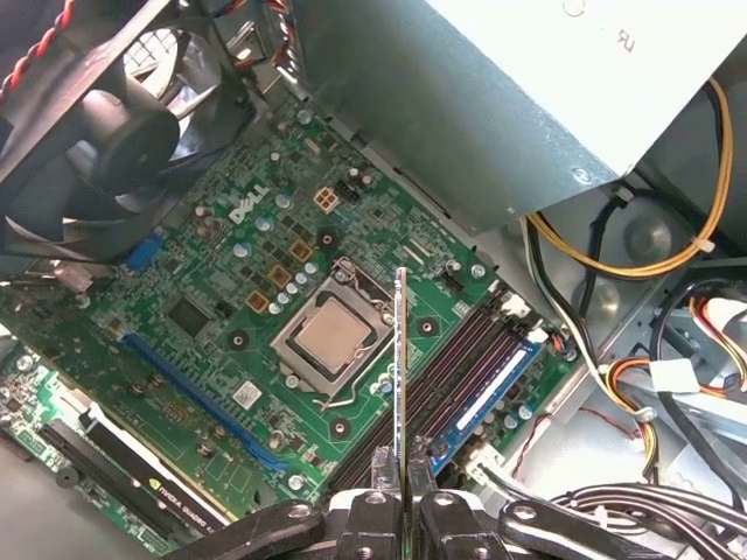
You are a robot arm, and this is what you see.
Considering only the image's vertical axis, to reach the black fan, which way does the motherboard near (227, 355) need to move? up
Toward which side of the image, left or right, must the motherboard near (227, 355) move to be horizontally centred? right
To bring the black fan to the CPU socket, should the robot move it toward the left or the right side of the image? right
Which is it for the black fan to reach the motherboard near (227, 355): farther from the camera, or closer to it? farther
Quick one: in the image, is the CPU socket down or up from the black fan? down
